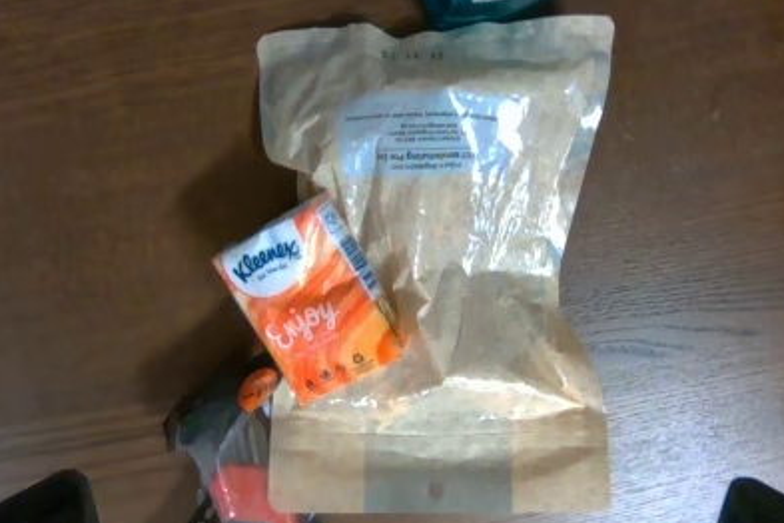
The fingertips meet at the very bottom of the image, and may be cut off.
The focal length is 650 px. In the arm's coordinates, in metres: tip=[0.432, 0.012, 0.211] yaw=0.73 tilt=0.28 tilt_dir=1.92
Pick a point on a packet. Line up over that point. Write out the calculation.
Packet: pixel (435, 124)
Spot straight below the gripper: (361, 287)
Error right in the image ~ 0.030 m
Error up in the image ~ 0.065 m
Image right, in the arm's axes = (cos(yaw), sin(yaw)) = (cos(0.73), sin(0.73)) = (0.745, 0.667)
Image up, in the arm's axes = (-sin(yaw), cos(yaw)) = (-0.667, 0.745)
Move = error right * image right + error up * image up = 0.030 * (0.745, 0.667) + 0.065 * (-0.667, 0.745) = (-0.021, 0.068) m
Target = tip + move = (0.432, 0.012) + (-0.021, 0.068) = (0.411, 0.080) m
Length of the move = sqrt((-0.021)**2 + 0.068**2) = 0.071 m
Lined up before the move (within 0.02 m)? 0.071 >= 0.02, so no
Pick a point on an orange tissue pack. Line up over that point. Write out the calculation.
Orange tissue pack: pixel (298, 274)
Spot straight below the gripper: (361, 287)
Error right in the image ~ -0.025 m
Error up in the image ~ 0.005 m
Image right, in the arm's axes = (cos(yaw), sin(yaw)) = (cos(0.73), sin(0.73)) = (0.745, 0.667)
Image up, in the arm's axes = (-sin(yaw), cos(yaw)) = (-0.667, 0.745)
Move = error right * image right + error up * image up = -0.025 * (0.745, 0.667) + 0.005 * (-0.667, 0.745) = (-0.022, -0.013) m
Target = tip + move = (0.432, 0.012) + (-0.022, -0.013) = (0.410, -0.001) m
Length of the move = sqrt((-0.022)**2 + (-0.013)**2) = 0.026 m
Lined up before the move (within 0.02 m)? 0.026 >= 0.02, so no
